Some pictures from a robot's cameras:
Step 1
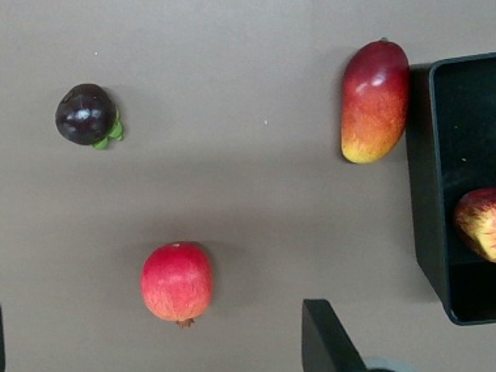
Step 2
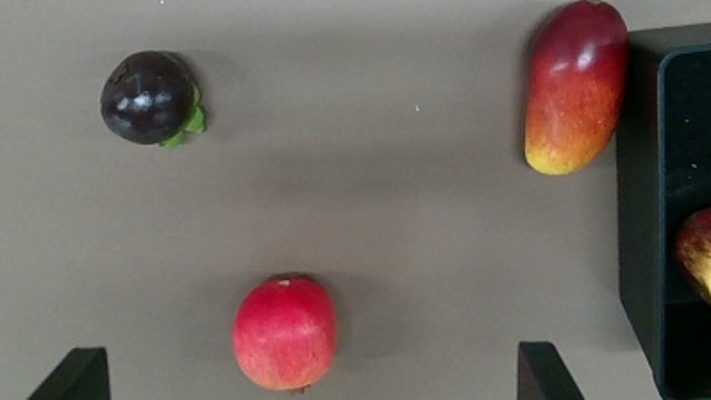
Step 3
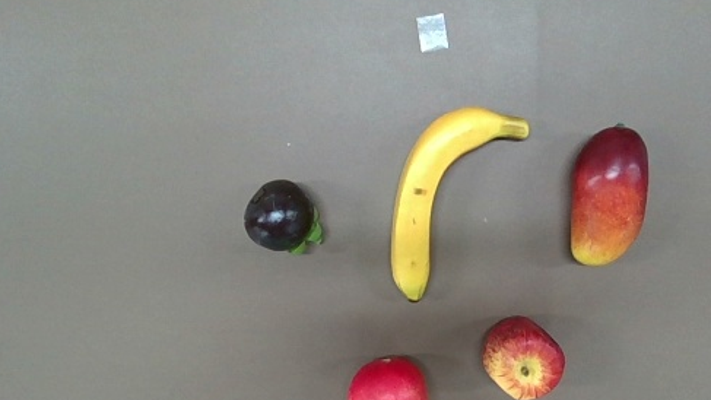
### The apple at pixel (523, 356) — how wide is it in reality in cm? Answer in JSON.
{"estimate_cm": 7.5}

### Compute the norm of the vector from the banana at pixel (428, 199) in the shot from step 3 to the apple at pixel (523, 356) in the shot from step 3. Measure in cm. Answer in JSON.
{"estimate_cm": 15.9}

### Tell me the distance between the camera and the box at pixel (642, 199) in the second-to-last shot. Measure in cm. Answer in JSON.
{"estimate_cm": 45.1}

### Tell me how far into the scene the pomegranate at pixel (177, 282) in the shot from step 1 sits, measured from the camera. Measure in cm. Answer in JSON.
{"estimate_cm": 50.1}

